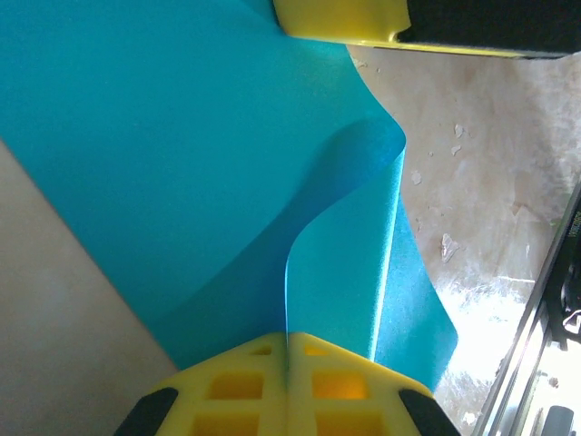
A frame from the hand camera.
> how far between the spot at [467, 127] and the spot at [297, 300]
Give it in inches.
about 5.5 inches
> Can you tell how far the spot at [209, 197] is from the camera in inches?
about 3.3 inches
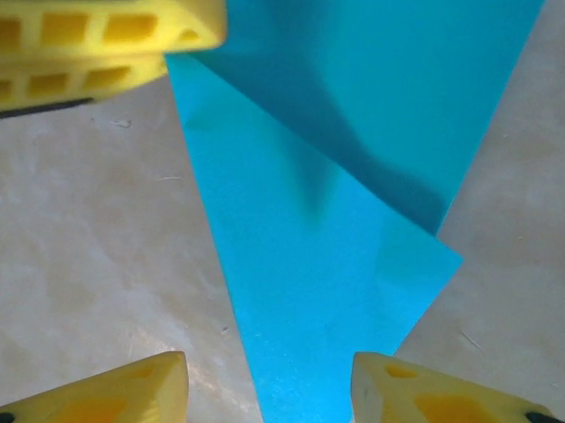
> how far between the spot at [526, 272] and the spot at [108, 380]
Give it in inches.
about 5.1 inches
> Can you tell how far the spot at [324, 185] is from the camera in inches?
about 5.5 inches
